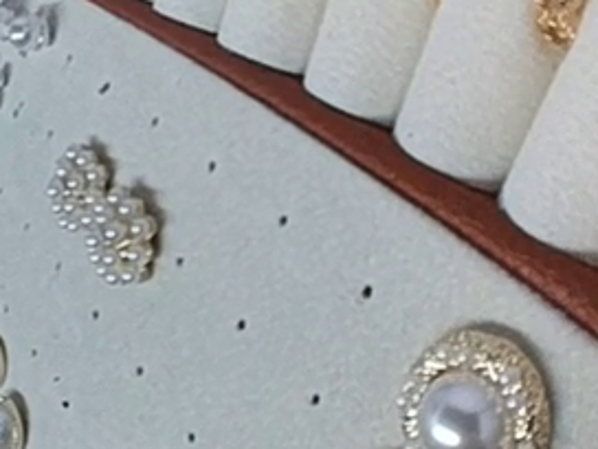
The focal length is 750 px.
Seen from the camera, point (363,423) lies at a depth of 8 cm.
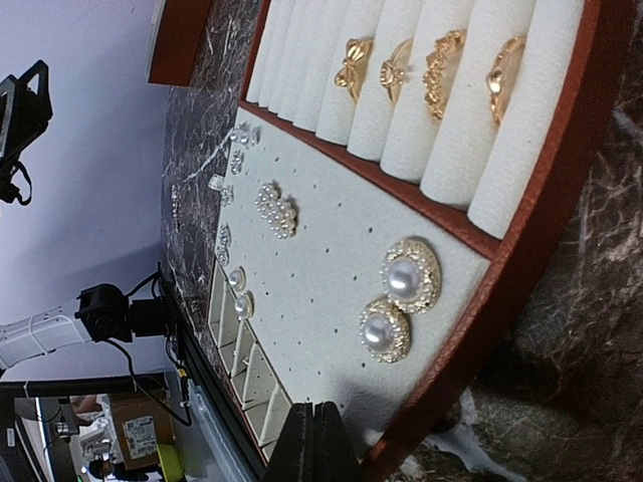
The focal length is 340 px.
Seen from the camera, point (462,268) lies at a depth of 6 cm.
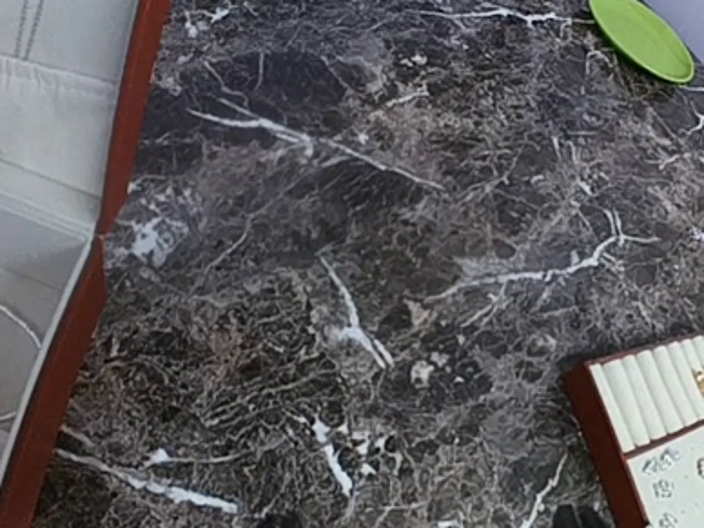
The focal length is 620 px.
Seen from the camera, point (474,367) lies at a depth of 34 cm.
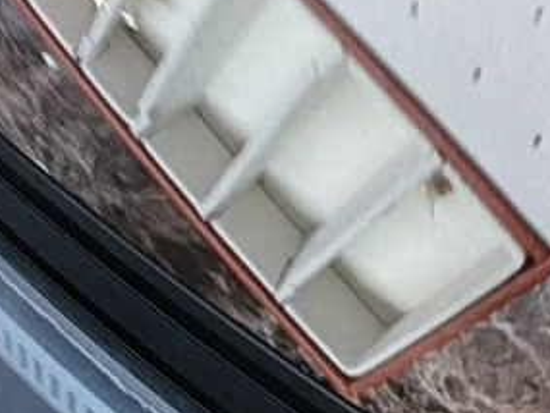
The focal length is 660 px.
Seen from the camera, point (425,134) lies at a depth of 11 cm.
